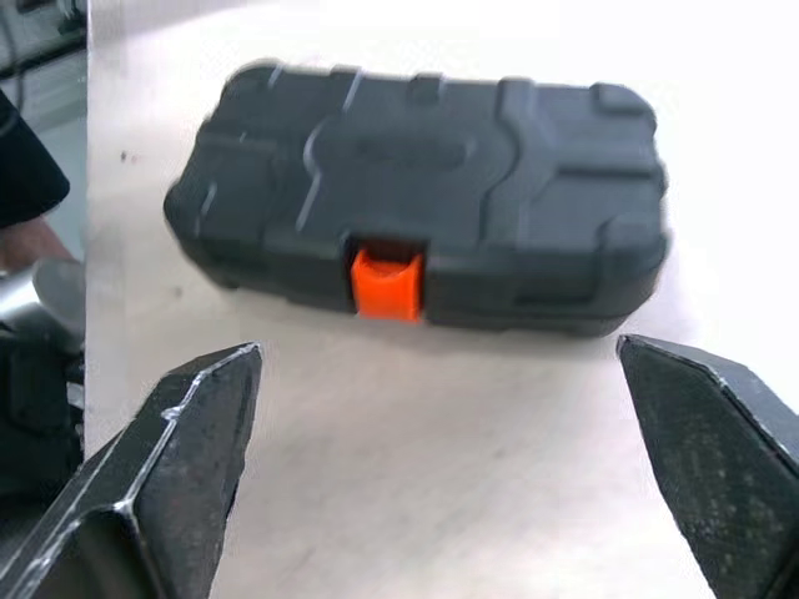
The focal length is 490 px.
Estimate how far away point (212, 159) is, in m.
0.241
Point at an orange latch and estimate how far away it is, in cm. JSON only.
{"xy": [387, 287], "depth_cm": 20.9}
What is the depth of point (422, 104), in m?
0.244
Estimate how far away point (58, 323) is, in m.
0.289
